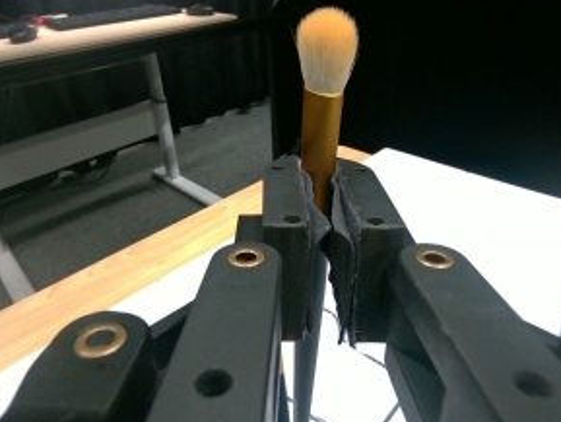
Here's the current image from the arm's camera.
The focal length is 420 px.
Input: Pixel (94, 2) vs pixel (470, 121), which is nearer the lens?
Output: pixel (470, 121)
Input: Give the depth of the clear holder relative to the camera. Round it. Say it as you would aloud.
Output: not found
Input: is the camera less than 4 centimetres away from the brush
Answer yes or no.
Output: no
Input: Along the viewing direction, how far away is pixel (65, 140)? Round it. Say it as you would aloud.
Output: one hundred fifty-six centimetres
